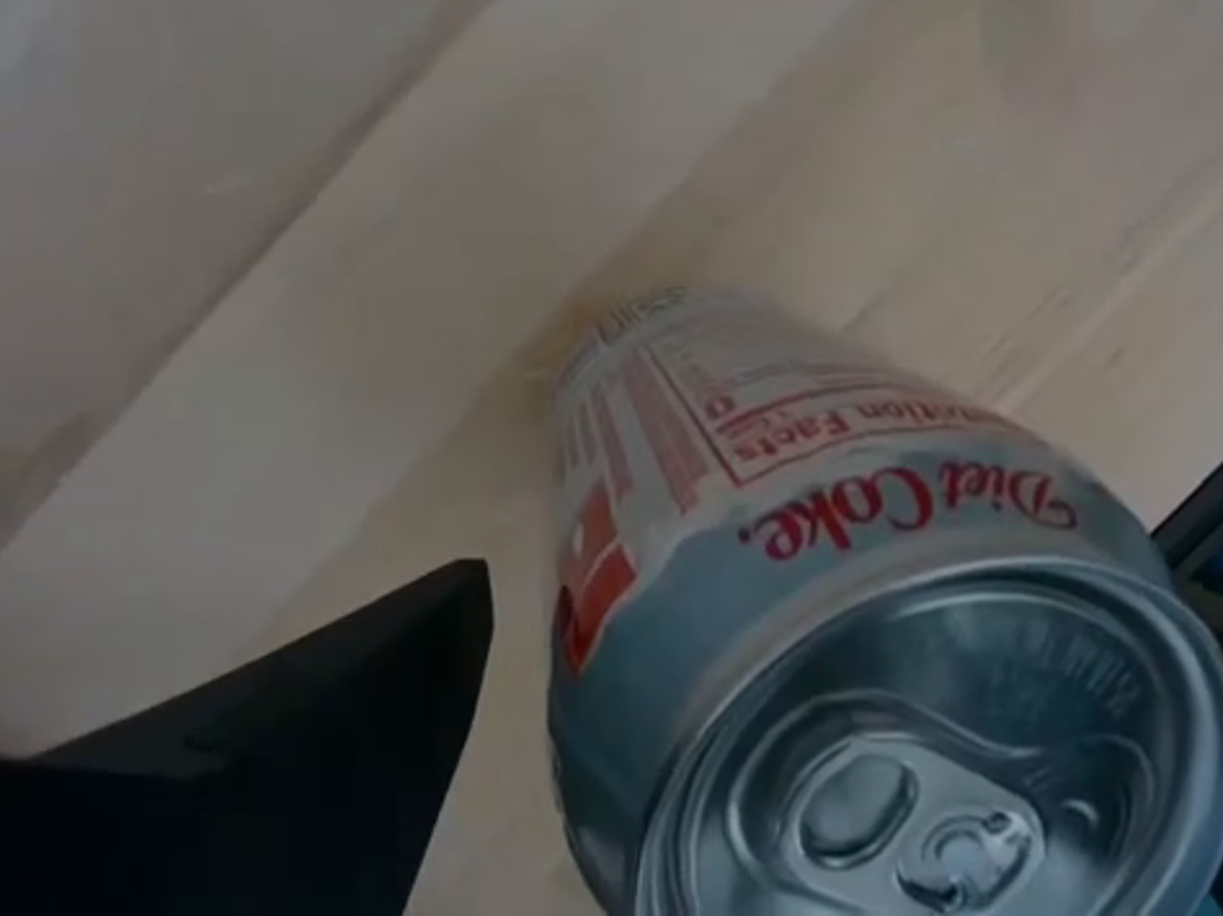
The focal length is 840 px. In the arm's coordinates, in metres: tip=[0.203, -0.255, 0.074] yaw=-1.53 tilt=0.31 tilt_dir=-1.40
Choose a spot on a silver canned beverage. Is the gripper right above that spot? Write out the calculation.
Silver canned beverage: pixel (896, 718)
Where the gripper would land: (810, 605)
Gap right in the picture: about -0.009 m, after correcting for the viewing angle (in raw pixels, the point is right of the landing spot)
Gap up in the picture: about 0.011 m, after correcting for the viewing angle (in raw pixels, the point is below the landing spot)
Picture right, in the arm's axes = (cos(yaw), sin(yaw)) = (cos(-1.53), sin(-1.53)) = (0.041, -0.999)
Picture up, in the arm's axes = (-sin(yaw), cos(yaw)) = (0.999, 0.041)
Move = gap right * picture right + gap up * picture up = -0.009 * (0.041, -0.999) + 0.011 * (0.999, 0.041) = (0.011, 0.009) m
Target = tip + move = (0.203, -0.255) + (0.011, 0.009) = (0.214, -0.246) m
Distance to move = sqrt(0.011^2 + 0.009^2) = 0.014 m
Lined up (within 0.02 m)? 0.014 < 0.02, so yes
